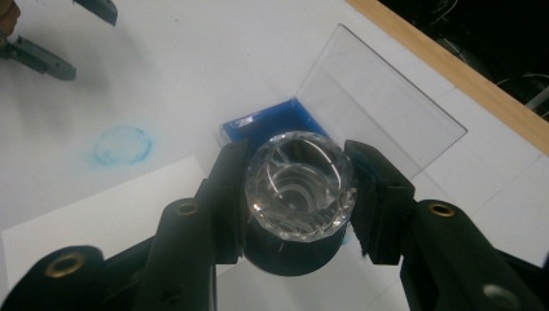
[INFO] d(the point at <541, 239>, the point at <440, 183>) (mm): 94
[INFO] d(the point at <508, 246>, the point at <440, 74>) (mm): 235
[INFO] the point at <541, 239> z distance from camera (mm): 253
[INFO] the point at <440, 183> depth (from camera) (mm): 275
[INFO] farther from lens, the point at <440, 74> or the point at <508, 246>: point at <440, 74>
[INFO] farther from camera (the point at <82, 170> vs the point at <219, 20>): point at <219, 20>
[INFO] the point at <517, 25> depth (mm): 1443
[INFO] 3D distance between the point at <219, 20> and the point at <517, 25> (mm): 1766
